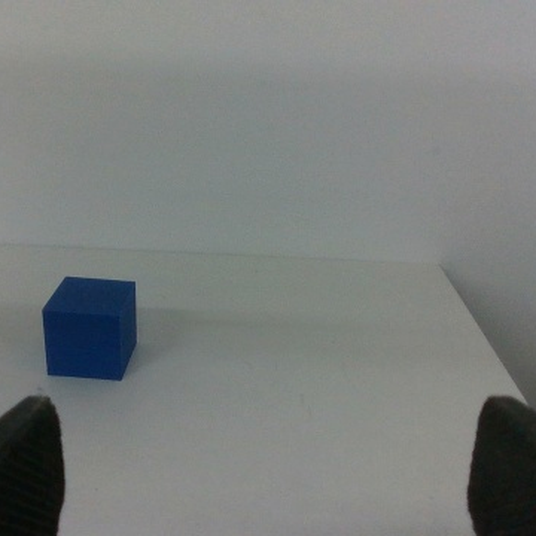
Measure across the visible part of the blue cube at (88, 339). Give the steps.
Actual span ≈ 6.9 cm
Endpoints: (86, 377), (92, 279)
Span in pixels = √((92 - 86)² + (377 - 279)²) = 98 px
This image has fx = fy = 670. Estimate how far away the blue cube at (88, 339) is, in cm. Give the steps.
Depth = focal length · actual span / span in pixels = 670 · 6.9 / 98 = 47.2 cm
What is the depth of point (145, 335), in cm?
50.9
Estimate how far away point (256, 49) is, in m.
0.57
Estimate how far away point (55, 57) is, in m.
0.57
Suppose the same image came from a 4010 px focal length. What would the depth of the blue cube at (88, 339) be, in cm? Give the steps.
Depth = focal length · actual span / span in pixels = 4010 · 6.9 / 98 = 282.3 cm
